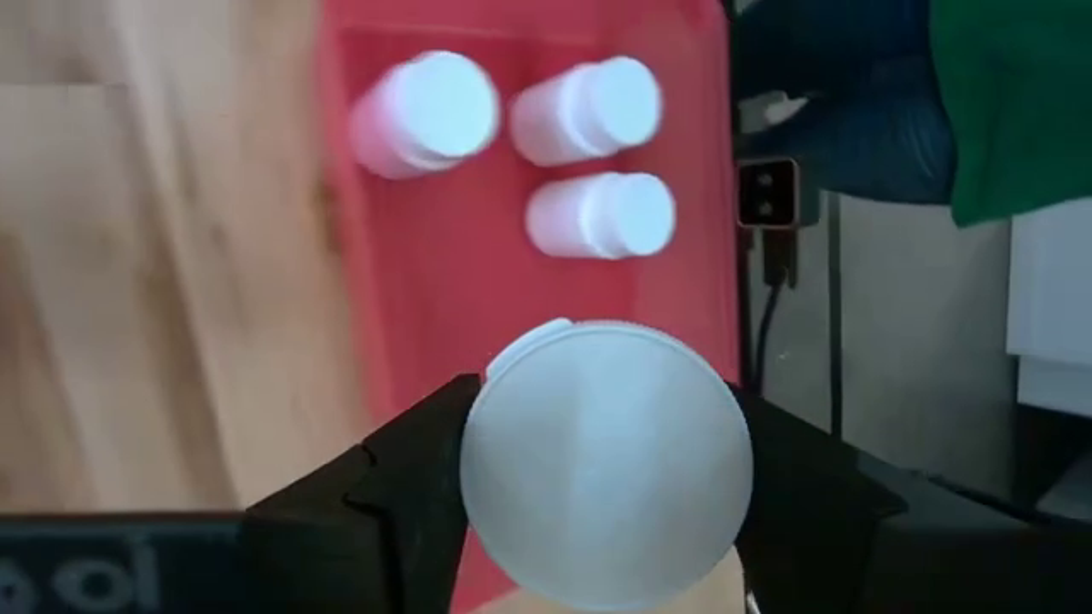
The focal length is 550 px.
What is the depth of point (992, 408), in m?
2.870
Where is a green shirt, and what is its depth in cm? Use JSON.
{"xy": [1010, 43], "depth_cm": 59.1}
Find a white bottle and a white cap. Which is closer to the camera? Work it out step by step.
White bottle: at (586, 116), depth ≈ 23.3 cm
White cap: at (604, 469), depth ≈ 8.4 cm
Depths: 8.4 < 23.3
Closer to the camera: white cap
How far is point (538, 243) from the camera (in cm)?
29.1
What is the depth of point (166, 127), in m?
0.208
